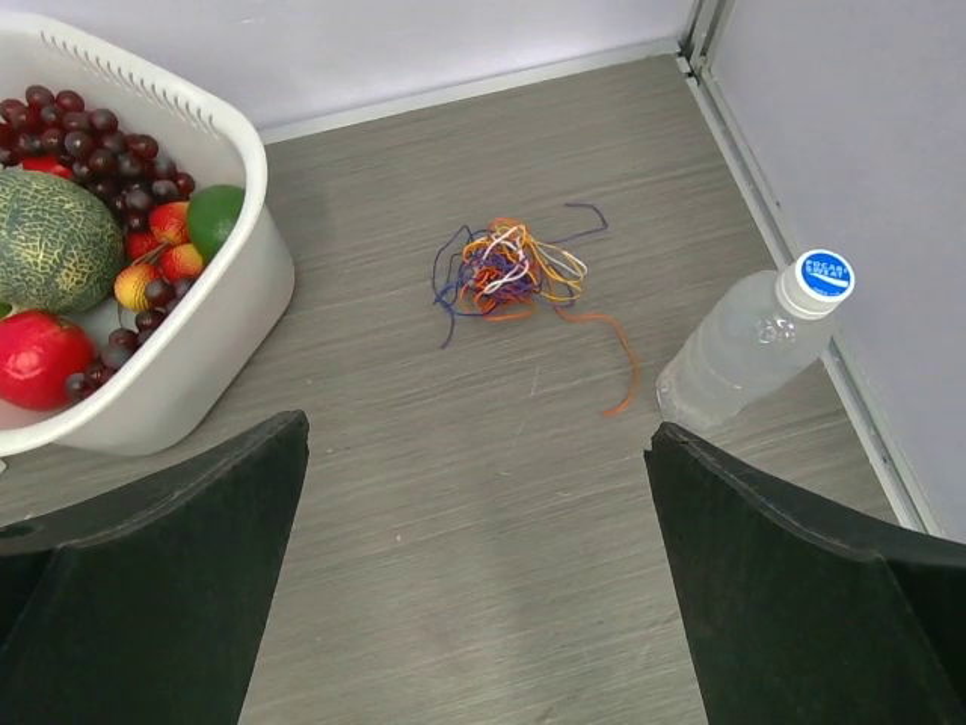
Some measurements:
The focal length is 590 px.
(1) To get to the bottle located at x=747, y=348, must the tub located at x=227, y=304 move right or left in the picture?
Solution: Right.
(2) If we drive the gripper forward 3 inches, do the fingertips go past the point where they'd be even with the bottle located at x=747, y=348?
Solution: No.
